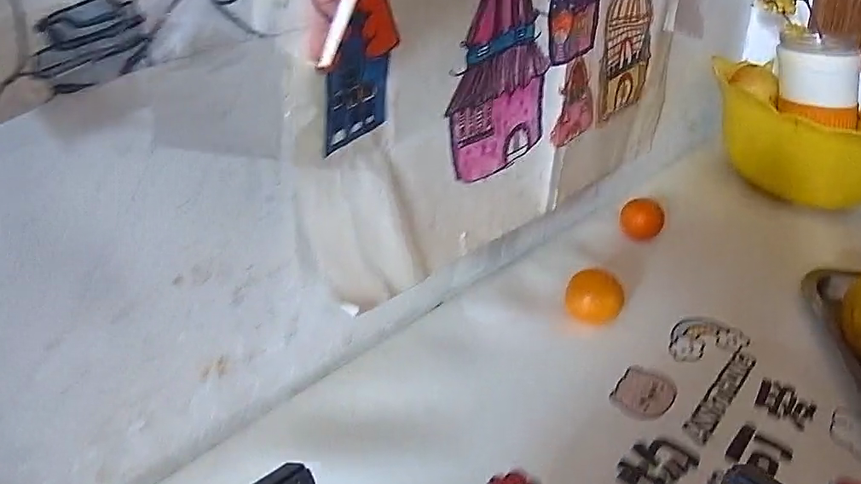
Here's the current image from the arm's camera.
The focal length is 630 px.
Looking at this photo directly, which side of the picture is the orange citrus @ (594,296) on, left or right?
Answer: right
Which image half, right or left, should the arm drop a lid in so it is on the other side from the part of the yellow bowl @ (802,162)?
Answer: left
